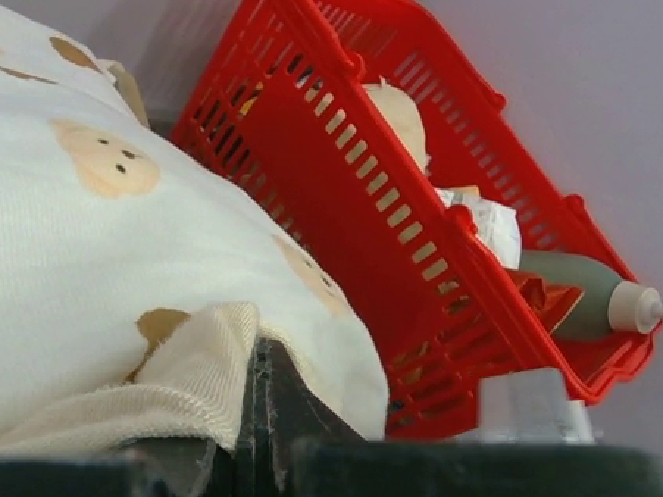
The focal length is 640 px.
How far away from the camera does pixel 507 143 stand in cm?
73.8

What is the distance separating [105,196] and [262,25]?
1.334ft

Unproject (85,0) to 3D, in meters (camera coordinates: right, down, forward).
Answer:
(-0.220, -0.222, 0.553)

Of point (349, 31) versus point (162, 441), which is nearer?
point (162, 441)

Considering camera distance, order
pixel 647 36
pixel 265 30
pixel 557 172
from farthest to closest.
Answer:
1. pixel 557 172
2. pixel 647 36
3. pixel 265 30

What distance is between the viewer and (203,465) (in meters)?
0.072

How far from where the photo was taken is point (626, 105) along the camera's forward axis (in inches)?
26.76

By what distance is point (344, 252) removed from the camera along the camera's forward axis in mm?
531

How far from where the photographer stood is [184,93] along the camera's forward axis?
29.76 inches

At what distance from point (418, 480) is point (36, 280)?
0.493ft

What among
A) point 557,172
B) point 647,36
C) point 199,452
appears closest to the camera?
point 199,452

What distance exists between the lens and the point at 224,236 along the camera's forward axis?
0.211 m

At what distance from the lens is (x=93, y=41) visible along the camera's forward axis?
60.1cm

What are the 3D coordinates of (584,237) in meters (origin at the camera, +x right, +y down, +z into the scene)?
(0.263, -0.011, 0.699)

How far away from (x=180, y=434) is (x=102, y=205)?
11.9 centimetres

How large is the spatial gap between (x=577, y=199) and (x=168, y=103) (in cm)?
47.2

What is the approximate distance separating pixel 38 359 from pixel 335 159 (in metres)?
0.392

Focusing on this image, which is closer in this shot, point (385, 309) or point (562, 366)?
point (562, 366)

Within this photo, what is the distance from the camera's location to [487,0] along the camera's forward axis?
2.467ft

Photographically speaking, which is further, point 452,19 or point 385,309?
point 452,19

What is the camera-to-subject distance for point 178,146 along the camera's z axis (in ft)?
2.122

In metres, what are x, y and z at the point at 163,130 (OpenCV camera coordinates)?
(-0.191, -0.134, 0.707)

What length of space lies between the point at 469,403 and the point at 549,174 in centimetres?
34.3
